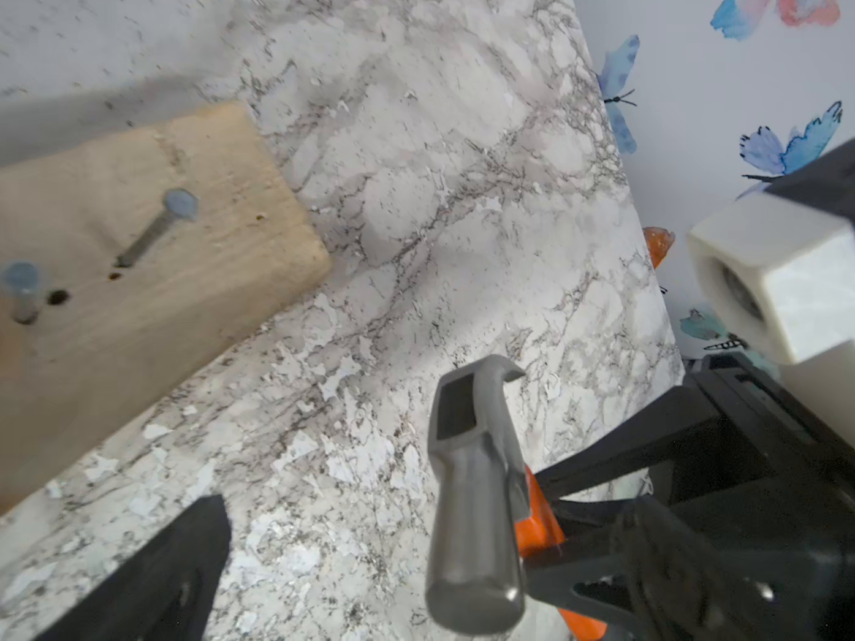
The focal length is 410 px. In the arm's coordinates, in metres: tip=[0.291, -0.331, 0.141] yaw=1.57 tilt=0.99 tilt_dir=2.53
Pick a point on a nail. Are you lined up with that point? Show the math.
Nail: pixel (21, 274)
Spot straight below the gripper: (417, 514)
Error right in the image ≈ -0.081 m
Error up in the image ≈ 0.057 m
Image right, in the arm's axes = (cos(yaw), sin(yaw)) = (cos(1.57), sin(1.57)) = (0.001, 1.000)
Image up, in the arm's axes = (-sin(yaw), cos(yaw)) = (-1.000, 0.001)
Move = error right * image right + error up * image up = -0.081 * (0.001, 1.000) + 0.057 * (-1.000, 0.001) = (-0.057, -0.081) m
New position = tip + move = (0.291, -0.331) + (-0.057, -0.081) = (0.234, -0.412) m
Distance to move = sqrt((-0.057)^2 + (-0.081)^2) = 0.099 m
Lined up (within 0.02 m)? 0.099 >= 0.02, so no
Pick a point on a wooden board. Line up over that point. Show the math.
Wooden board: pixel (8, 397)
Spot straight below the gripper: (417, 514)
Error right in the image ≈ -0.078 m
Error up in the image ≈ 0.025 m
Image right, in the arm's axes = (cos(yaw), sin(yaw)) = (cos(1.57), sin(1.57)) = (0.001, 1.000)
Image up, in the arm's axes = (-sin(yaw), cos(yaw)) = (-1.000, 0.001)
Move = error right * image right + error up * image up = -0.078 * (0.001, 1.000) + 0.025 * (-1.000, 0.001) = (-0.025, -0.078) m
New position = tip + move = (0.291, -0.331) + (-0.025, -0.078) = (0.266, -0.409) m
Distance to move = sqrt((-0.025)^2 + (-0.078)^2) = 0.082 m
Lined up before moving (within 0.02 m)? 0.082 >= 0.02, so no
